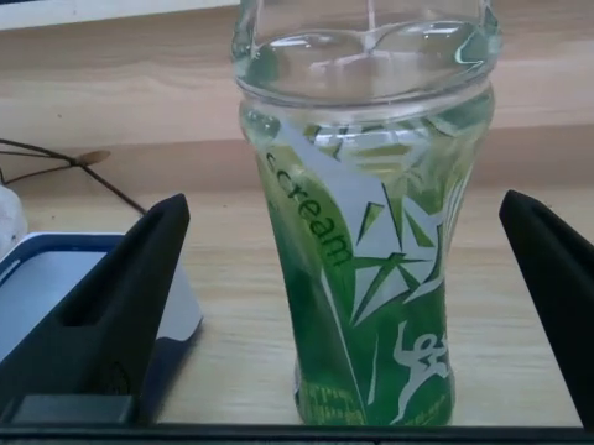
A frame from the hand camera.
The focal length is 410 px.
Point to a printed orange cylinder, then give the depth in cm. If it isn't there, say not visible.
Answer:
not visible
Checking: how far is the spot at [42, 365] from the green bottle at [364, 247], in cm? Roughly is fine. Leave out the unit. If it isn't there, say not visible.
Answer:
7
